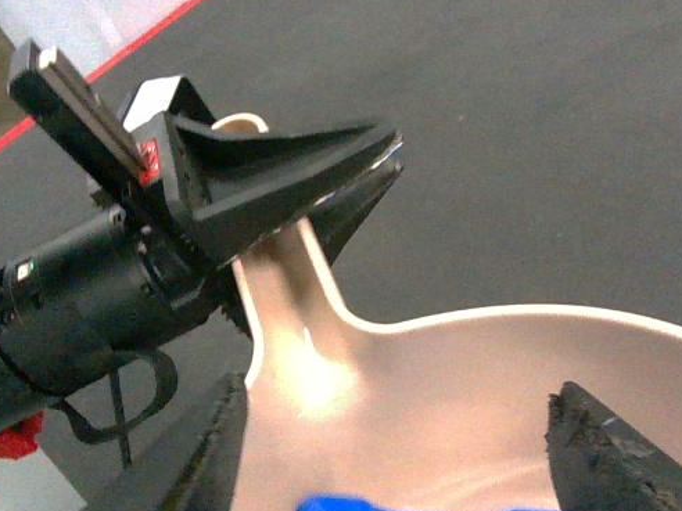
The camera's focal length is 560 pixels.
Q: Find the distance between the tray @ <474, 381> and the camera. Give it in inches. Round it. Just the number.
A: 7
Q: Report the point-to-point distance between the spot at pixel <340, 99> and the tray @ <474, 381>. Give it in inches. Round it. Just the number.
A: 21
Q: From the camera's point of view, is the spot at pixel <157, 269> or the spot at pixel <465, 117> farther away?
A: spot at pixel <465, 117>
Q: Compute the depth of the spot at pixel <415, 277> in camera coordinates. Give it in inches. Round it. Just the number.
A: 17
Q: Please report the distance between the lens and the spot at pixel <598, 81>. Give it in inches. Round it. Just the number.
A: 21
